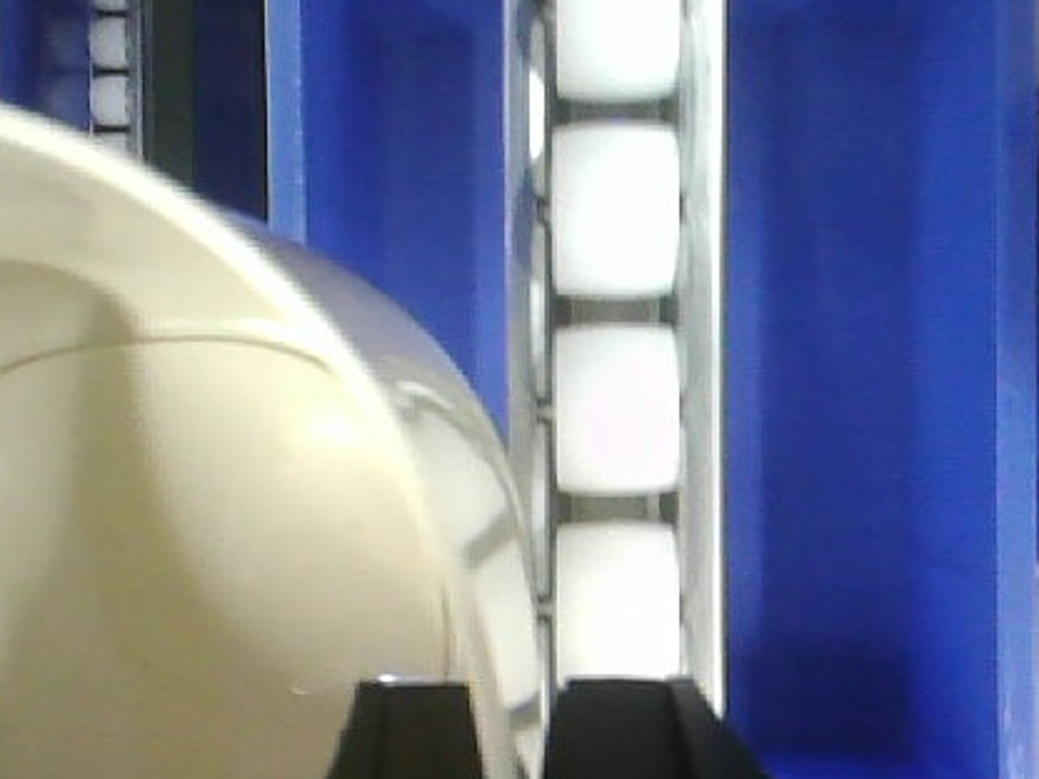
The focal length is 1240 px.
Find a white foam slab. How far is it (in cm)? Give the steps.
Location: (615, 168)
Edge pixels: (614, 123), (614, 295)
Span in pixels = 295 − 123 = 172 px
Real span ≈ 3.1 cm
Depth = focal length × real span / span in pixels = 1240 × 3.1 / 172 = 22.3 cm
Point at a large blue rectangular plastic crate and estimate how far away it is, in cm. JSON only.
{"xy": [882, 443], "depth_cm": 70.8}
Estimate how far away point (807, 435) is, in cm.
71.7
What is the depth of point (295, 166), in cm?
60.3
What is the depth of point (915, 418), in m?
0.699
